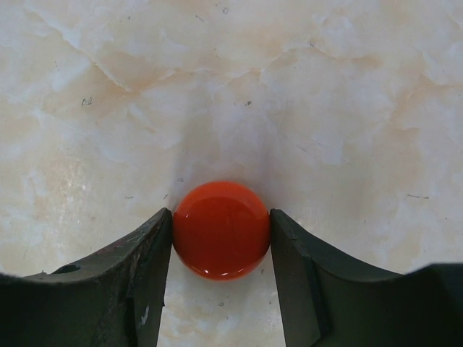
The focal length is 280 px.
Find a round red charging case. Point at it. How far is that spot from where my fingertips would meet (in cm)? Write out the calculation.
Where the fingertips would meet: pixel (224, 214), depth ≈ 14.9 cm
Round red charging case: pixel (222, 230), depth ≈ 13.1 cm
Forward = object depth − fingertip depth = 13.1 − 14.9 = -1.8 cm
Right of the fingertips ≈ 0.0 cm
Down from the fingertips ≈ 0.5 cm
Total distance = √(forward² + right² + down²) = √((-1.8)² + 0.0² + 0.5²) = 1.9 cm
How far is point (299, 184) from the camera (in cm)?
15.2
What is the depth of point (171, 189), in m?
0.15
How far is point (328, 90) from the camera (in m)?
0.15
